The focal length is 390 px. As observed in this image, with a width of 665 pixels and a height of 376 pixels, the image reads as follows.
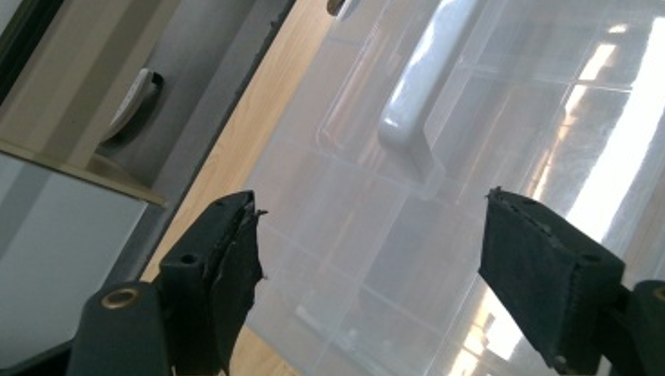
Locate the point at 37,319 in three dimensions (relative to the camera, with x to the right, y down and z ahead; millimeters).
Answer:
(-1002, 445, 1309)

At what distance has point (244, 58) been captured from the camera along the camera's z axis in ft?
5.176

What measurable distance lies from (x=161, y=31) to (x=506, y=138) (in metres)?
1.342

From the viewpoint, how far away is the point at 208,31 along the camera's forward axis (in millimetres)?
1786

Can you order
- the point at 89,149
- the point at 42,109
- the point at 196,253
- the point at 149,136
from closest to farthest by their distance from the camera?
the point at 196,253
the point at 42,109
the point at 89,149
the point at 149,136

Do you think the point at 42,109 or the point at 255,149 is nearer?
the point at 255,149

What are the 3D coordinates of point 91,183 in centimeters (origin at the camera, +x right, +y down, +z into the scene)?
(-80.9, -1.5, 130.6)

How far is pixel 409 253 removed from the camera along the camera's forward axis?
0.348 m

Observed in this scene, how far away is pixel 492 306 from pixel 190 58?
1.806m

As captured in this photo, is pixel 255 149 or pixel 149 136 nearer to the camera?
pixel 255 149

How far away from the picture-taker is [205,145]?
5.001ft

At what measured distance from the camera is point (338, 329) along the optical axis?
0.359 m

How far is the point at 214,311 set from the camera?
0.072 metres

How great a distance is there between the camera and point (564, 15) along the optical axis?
34.5 cm

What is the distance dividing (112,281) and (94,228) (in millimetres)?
226

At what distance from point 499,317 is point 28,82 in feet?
4.450

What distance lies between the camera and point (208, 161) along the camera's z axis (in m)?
0.532

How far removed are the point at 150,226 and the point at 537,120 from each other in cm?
146.4

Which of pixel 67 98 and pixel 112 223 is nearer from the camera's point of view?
pixel 67 98

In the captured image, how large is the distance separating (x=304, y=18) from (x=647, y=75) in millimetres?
387

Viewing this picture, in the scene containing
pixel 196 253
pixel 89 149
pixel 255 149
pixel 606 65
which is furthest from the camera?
pixel 89 149

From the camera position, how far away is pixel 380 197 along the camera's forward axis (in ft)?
1.251

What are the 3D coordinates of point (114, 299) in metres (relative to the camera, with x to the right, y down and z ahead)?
(-0.037, 0.019, 0.065)
